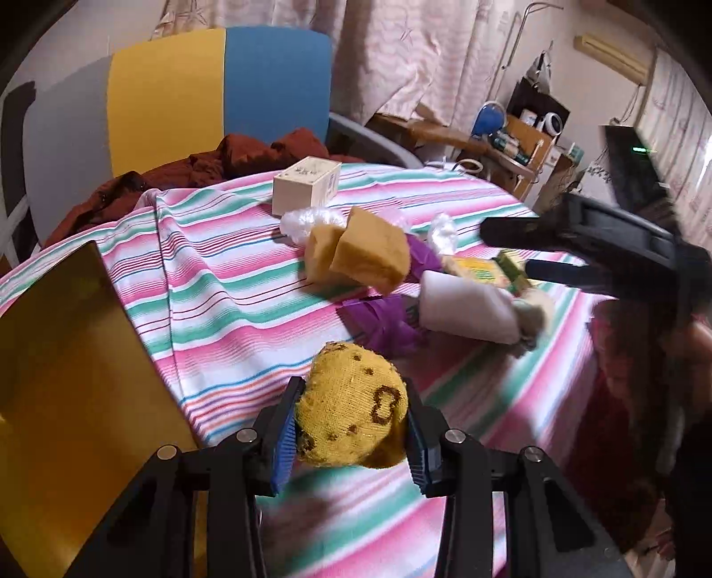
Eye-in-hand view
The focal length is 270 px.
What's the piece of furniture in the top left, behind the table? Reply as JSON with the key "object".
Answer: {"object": "chair"}
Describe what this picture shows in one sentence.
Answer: A black gripper holds a yellow knitted ball in front of a table with a striped cloth and a pile of assorted items, with a second gripper held by a person on the right and a cluttered room behind.
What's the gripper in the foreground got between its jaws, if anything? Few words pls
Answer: a yellow knitted ball with dark spots
How far off is the yellow knitted sock ball at x=353, y=407 from whoever took this picture? Answer in a sentence.
Answer: The camera is separated from the yellow knitted sock ball at x=353, y=407 by 9.4cm.
What depth does the camera see the striped tablecloth at x=232, y=284 at? Answer in a sentence.
Answer: In this image, the depth of the striped tablecloth at x=232, y=284 is roughly 23.9cm.
